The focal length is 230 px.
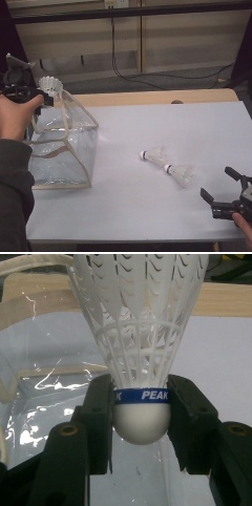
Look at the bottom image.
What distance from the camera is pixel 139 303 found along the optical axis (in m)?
0.083

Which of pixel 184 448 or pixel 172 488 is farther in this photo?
pixel 172 488

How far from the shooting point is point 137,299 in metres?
0.082

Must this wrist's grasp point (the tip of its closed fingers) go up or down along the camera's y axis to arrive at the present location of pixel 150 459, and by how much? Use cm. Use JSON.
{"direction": "down", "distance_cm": 10.4}

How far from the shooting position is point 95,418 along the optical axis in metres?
0.075

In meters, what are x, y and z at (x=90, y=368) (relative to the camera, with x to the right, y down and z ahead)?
(-0.054, -0.017, 0.347)

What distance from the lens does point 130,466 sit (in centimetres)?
31.2

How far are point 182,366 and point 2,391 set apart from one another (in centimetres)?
27.2

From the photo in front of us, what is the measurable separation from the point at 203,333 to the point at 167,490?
0.272 meters

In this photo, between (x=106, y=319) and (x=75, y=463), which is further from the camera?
(x=106, y=319)

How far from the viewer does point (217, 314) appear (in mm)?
472

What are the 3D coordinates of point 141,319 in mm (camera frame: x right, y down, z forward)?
(6, -22, 85)

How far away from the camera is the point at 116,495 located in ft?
0.977

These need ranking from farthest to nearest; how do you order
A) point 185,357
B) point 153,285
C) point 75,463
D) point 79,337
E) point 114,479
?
1. point 185,357
2. point 79,337
3. point 114,479
4. point 153,285
5. point 75,463

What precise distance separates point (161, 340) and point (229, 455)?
4.7 cm

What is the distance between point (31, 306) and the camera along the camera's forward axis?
236mm

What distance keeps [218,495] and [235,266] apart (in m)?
1.799

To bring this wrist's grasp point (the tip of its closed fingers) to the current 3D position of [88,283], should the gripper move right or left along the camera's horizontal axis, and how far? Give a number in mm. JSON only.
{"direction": "left", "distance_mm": 19}

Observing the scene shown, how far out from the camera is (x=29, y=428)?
0.994 ft

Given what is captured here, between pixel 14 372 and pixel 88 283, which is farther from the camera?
pixel 14 372

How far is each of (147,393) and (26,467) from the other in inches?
1.96

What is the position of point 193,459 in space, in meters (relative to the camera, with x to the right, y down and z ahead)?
(0.023, 0.027, 0.080)

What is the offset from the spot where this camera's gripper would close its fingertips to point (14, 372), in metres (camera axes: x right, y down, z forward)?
(-0.158, -0.018, 0.191)

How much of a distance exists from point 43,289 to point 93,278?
37.0 centimetres

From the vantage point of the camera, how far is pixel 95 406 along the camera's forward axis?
0.079 m

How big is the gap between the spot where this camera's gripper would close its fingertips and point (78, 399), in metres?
0.230

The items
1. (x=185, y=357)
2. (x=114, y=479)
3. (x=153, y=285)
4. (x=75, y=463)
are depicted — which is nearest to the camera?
(x=75, y=463)
